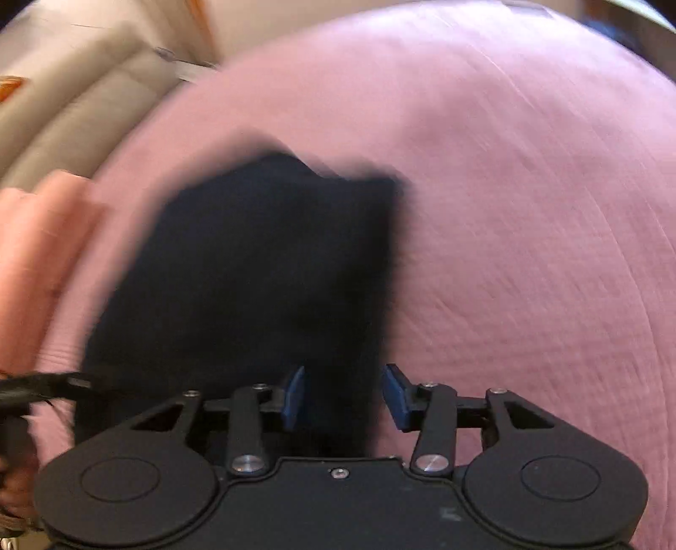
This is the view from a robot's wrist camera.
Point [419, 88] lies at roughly 0.402 m from the camera.
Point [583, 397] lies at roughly 0.143 m from the camera.
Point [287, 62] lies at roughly 0.762 m from the camera.
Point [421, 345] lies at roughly 0.200 m from the camera.
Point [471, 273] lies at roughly 0.216 m from the camera.
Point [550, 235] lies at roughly 0.208 m from the camera.
